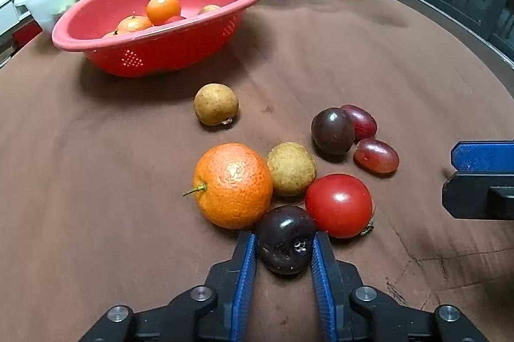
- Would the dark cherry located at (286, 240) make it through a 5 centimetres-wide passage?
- Yes
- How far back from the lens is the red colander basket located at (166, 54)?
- Maybe 16.7 centimetres.
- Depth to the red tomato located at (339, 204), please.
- Roughly 11.8 centimetres.
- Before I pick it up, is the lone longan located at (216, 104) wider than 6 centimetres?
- No
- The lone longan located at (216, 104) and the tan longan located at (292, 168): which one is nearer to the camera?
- Closer: the tan longan
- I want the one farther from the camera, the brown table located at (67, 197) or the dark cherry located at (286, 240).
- That's the brown table.
